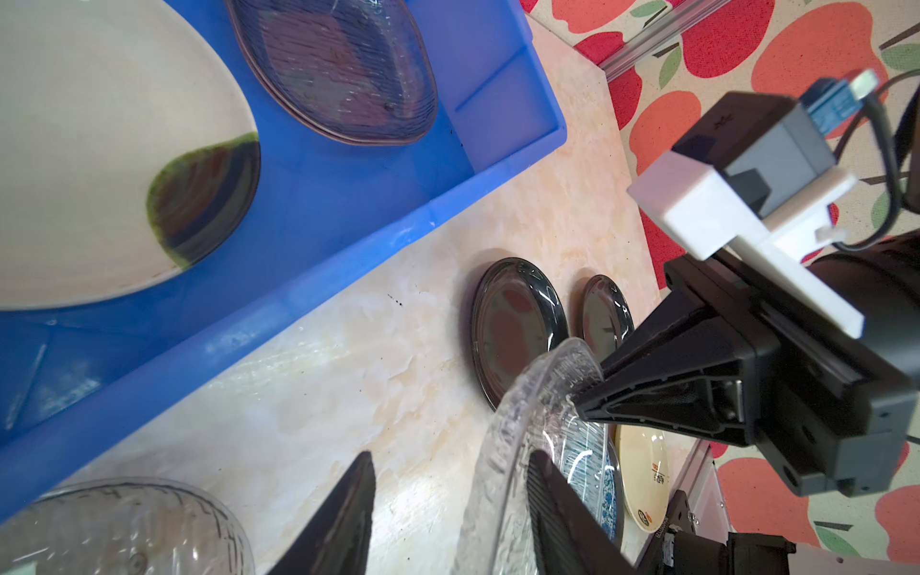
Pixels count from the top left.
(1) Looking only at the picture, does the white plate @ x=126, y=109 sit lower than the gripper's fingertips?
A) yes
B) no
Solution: B)
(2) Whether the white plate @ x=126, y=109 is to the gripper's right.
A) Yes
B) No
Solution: B)
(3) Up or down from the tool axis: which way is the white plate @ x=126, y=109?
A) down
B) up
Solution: B)
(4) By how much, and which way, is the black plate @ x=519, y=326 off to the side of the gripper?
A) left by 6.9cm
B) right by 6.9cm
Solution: B)
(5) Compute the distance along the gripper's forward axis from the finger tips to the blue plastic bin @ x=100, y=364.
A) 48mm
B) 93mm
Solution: A)
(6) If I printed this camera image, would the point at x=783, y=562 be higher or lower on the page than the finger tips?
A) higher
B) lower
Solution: B)
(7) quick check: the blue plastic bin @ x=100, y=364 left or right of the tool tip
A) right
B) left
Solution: B)
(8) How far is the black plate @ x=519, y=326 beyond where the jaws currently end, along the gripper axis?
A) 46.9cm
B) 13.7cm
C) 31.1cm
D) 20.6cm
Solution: D)
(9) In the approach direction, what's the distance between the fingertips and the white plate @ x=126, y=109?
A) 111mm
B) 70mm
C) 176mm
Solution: A)
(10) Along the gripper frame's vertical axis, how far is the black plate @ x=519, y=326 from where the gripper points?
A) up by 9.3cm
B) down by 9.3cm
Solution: B)
